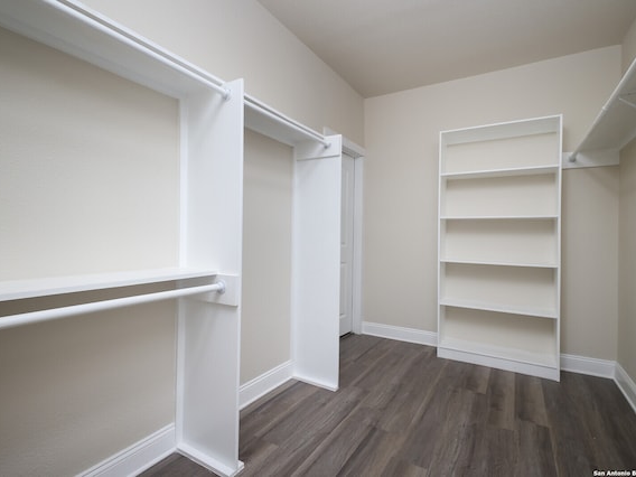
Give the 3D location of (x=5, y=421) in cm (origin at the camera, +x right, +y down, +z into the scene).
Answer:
(-107, 63, 117)

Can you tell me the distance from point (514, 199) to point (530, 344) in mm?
1259

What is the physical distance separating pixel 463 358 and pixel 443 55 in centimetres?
264

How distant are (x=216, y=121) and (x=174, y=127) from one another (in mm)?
259

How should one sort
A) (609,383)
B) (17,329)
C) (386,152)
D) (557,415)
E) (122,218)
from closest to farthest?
(17,329) < (122,218) < (557,415) < (609,383) < (386,152)

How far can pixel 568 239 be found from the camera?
8.67 ft

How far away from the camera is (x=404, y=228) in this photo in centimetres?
338

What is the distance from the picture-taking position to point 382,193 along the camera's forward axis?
3519 millimetres

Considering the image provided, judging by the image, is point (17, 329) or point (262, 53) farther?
point (262, 53)

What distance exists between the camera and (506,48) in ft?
8.47

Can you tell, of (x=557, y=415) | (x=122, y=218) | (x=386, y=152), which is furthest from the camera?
(x=386, y=152)

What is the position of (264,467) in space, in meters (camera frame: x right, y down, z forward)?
(-0.25, 1.10, 1.58)

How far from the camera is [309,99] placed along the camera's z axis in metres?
2.72

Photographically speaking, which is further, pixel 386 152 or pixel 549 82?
pixel 386 152

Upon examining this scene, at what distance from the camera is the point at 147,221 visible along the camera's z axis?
1568mm

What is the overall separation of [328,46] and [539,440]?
307 cm

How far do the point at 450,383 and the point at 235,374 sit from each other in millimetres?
1731

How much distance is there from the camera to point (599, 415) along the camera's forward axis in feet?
6.43

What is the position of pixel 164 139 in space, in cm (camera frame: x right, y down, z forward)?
(-75, -49, 164)

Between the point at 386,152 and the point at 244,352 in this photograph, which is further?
the point at 386,152

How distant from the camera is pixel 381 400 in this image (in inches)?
86.1

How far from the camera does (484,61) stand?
9.10 feet

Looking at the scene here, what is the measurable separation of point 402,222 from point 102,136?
8.82 feet
